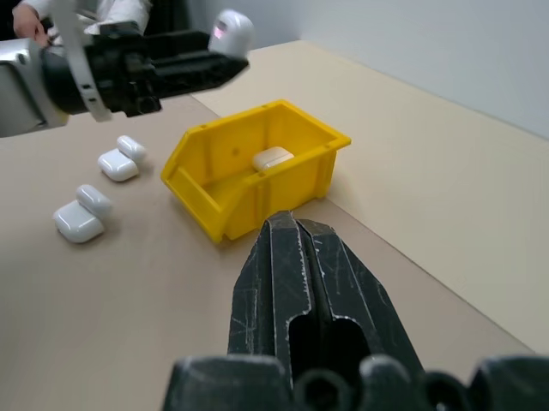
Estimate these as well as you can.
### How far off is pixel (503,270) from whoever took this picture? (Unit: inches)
13.5in

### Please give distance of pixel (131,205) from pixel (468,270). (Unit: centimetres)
36.7cm

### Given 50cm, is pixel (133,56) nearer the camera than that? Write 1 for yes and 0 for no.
1

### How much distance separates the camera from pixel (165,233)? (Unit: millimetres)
357mm

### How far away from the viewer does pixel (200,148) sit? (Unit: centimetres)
36.7cm

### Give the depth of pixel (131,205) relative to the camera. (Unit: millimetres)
385mm

